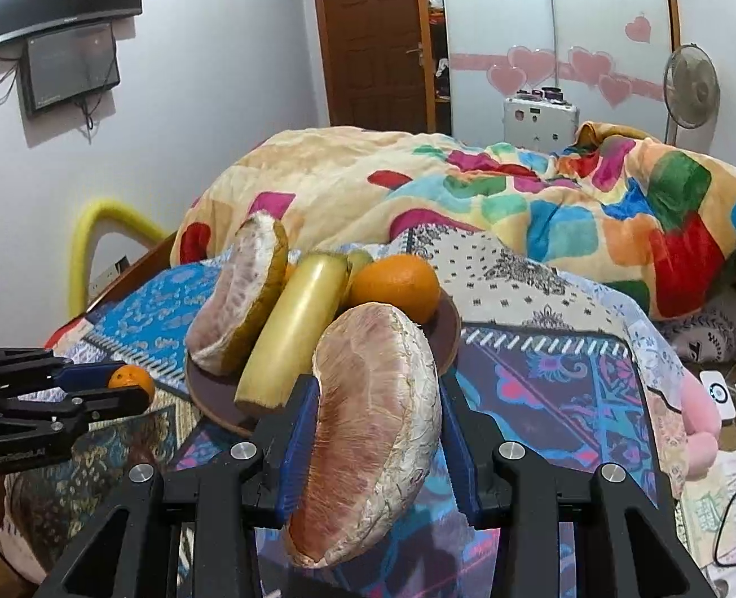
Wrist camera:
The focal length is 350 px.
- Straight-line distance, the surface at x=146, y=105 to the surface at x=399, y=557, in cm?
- That's roughly 164.1 centimetres.
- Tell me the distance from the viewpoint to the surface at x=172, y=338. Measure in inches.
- Somewhere near 11.0 inches.
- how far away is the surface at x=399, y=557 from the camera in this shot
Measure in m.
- The camera is 0.124 metres from the surface at x=399, y=557.
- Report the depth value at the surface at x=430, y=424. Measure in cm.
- 9.8 centimetres from the camera.
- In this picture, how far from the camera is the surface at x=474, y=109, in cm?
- Maybe 169.3 centimetres.
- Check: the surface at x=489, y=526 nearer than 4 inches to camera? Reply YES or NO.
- YES
